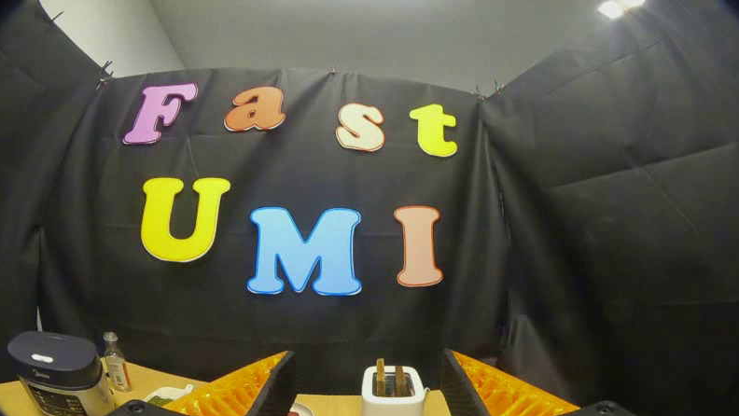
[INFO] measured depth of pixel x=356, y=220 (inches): 41.8
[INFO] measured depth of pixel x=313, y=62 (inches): 106.9
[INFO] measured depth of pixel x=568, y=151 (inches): 31.6
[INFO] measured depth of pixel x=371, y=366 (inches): 35.8
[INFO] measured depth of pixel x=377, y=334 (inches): 37.5
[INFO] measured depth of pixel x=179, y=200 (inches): 36.3
